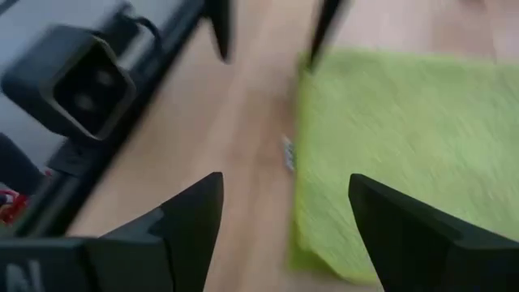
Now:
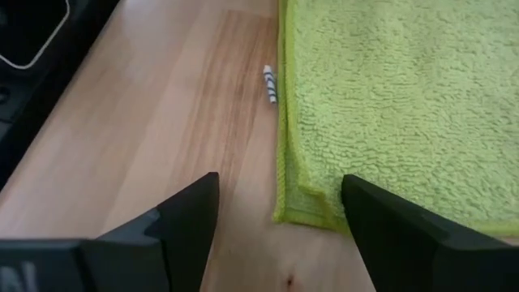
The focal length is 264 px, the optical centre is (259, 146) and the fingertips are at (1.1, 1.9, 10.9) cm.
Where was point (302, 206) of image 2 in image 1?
[310, 251]
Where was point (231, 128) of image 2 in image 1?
[253, 189]
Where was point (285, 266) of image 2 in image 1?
out of view
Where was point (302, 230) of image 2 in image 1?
[309, 271]
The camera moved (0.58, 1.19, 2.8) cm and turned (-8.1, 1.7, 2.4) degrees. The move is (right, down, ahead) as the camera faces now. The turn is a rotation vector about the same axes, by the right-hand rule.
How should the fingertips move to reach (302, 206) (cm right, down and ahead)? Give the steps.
Same point in image 1: (310, 251)
Lens distortion: small
With the camera's turn undone = (310, 251) rotated by (8.1, -1.7, -2.4) degrees = (303, 207)
Disparity in x = 303 - 302 = 1 px, too small to triangulate
Estimated depth ≈ 11.2 cm
Right of the camera = (x - centre x) × depth / focal length = (302 - 259) × 11.2 / 264 = 1.8 cm
Down from the camera = (y - centre y) × depth / focal length = (206 - 146) × 11.2 / 264 = 2.5 cm
Offset = (right, down, depth) - fingertips = (1.8, 2.5, 11.2) - (1.1, 1.9, 10.9) = (0.7, 0.6, 0.3) cm
Between the fingers? yes
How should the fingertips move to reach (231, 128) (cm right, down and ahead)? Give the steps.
Same point in image 1: (253, 189)
Lens distortion: small
With the camera's turn undone = (253, 189) rotated by (8.1, -1.7, -2.4) degrees = (246, 152)
Disparity in y = 152 - 128 = 24 px
Pixels from centre = 152 - 146 = 6 px
Depth = (focal length × move down - pixels from centre × move ahead) / disparity = (264 × 1.19 - 6 × 2.8) / 24 = (314.16 - 16.8) / 24 = 297.36 / 24 = 12.4 cm
Right of the camera = (x - centre x) × depth / focal length = (231 - 259) × 12.4 / 264 = -1.3 cm
Down from the camera = (y - centre y) × depth / focal length = (128 - 146) × 12.4 / 264 = -0.8 cm
Offset = (right, down, depth) - fingertips = (-1.3, -0.8, 12.4) - (1.1, 1.9, 10.9) = (-2.4, -2.7, 1.5) cm
Between the fingers? no
